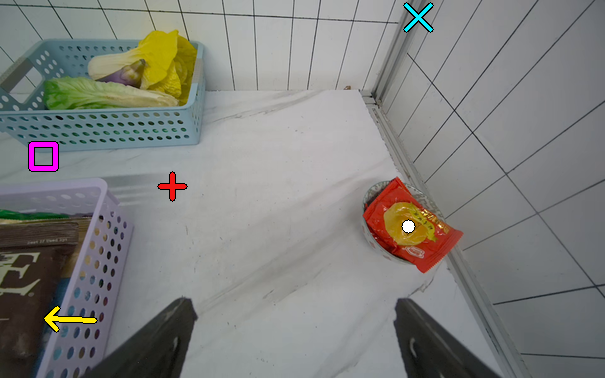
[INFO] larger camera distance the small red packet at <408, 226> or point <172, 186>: point <172, 186>
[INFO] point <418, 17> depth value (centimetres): 43.1
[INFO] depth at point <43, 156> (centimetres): 36.5
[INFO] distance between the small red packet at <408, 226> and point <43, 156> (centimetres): 60.3
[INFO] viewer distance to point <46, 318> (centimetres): 20.4
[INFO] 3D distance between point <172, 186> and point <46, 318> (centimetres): 19.7
